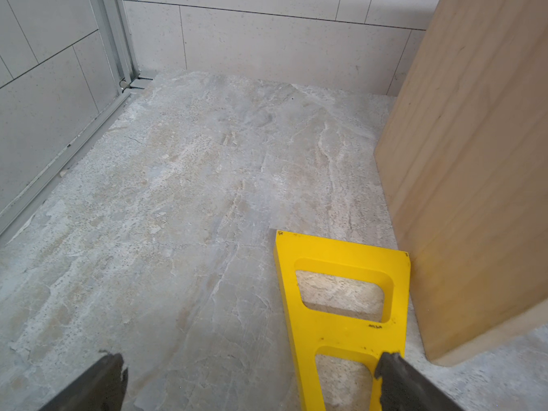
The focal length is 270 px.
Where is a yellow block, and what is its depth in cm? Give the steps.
Position in the image: (321, 333)
Edges: (289, 335), (404, 341)
Apparent size = √((404 − 289)² + (341 − 335)²) = 115 px
Real size ≈ 6.7 cm
Depth = focal length × real size ÷ apparent size = 270 × 6.7 ÷ 115 = 15.7 cm
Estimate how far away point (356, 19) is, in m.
0.347
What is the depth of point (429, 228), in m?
0.178
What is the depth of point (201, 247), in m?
0.209
